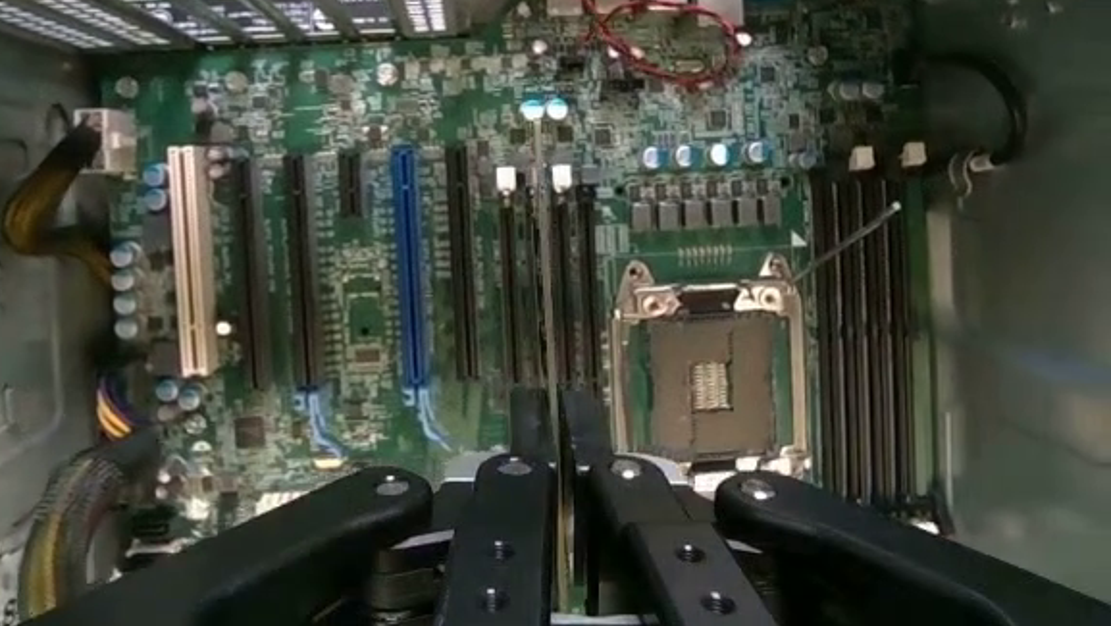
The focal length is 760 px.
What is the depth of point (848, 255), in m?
0.30
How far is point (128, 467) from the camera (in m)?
0.23
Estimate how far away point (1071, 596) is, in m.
0.08
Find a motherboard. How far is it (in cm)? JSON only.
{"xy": [432, 218], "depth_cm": 29.9}
